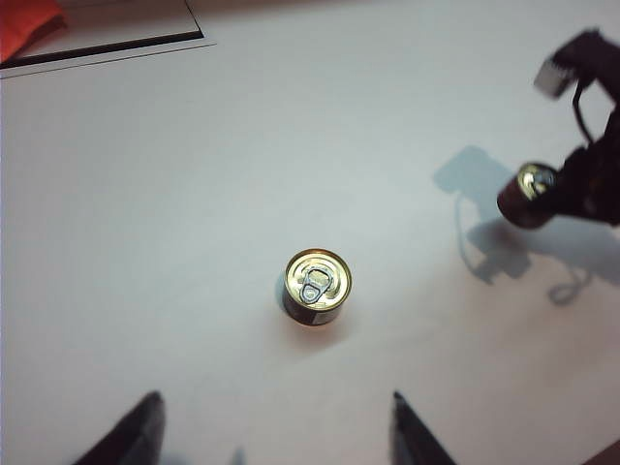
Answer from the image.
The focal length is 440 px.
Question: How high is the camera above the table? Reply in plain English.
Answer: The camera is at 34.7 cm.

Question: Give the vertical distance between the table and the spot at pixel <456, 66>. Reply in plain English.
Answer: Its height is 0.0 cm.

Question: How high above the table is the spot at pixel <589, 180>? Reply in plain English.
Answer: It's 13.5 cm up.

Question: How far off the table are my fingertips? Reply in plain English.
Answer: The tips are 24.6 cm up.

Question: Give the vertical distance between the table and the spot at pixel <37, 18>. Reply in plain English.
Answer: It's 2.1 cm up.

